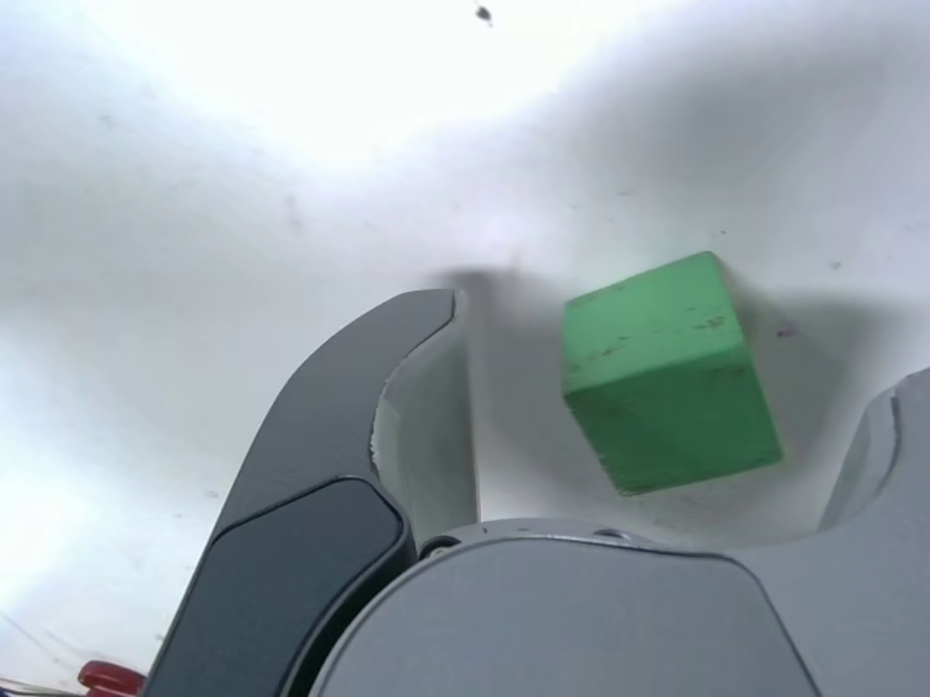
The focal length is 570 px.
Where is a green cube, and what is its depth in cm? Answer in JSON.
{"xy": [660, 381], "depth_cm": 11.9}
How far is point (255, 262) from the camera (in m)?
0.167
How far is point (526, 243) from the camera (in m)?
0.150
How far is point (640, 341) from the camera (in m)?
0.126
